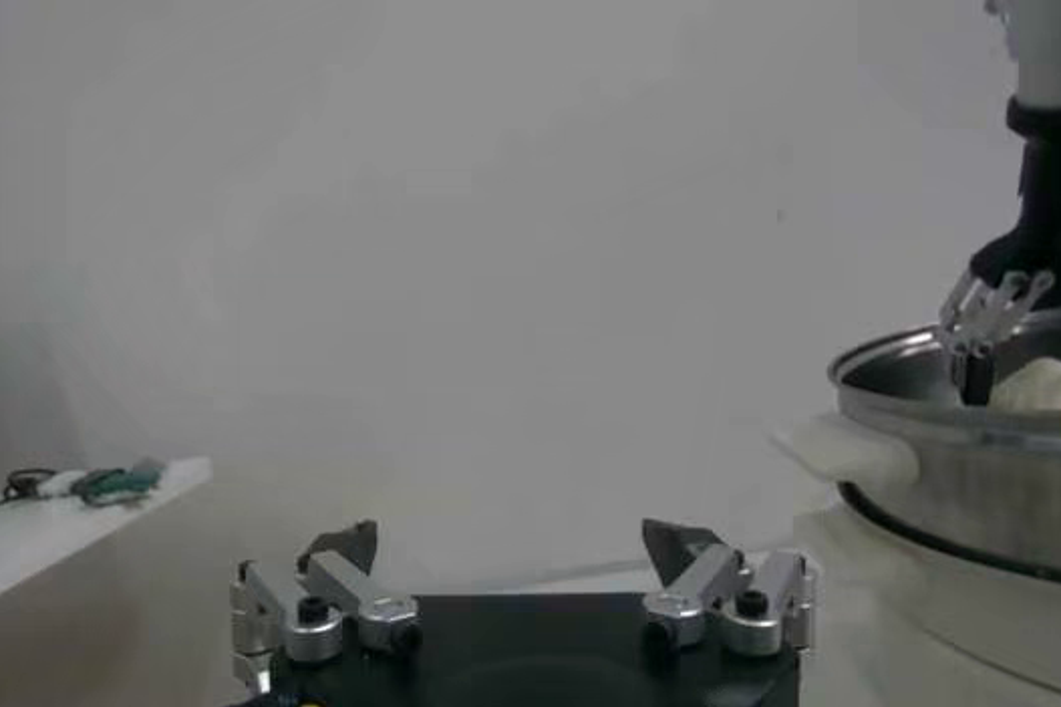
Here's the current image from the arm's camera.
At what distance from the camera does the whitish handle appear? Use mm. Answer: roughly 348 millimeters
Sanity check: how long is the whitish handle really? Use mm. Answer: roughly 76 millimeters
